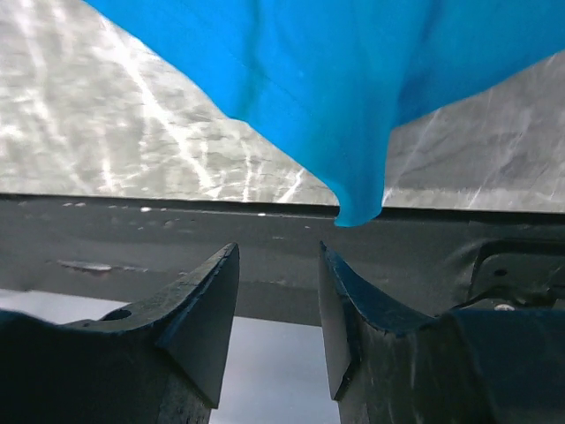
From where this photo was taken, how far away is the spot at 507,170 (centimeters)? 14.8 cm
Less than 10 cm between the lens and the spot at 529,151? no
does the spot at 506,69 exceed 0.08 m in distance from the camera yes
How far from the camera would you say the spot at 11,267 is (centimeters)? 31.9 cm
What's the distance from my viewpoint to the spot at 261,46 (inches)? 5.3 in
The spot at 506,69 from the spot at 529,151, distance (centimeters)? 3.9 cm
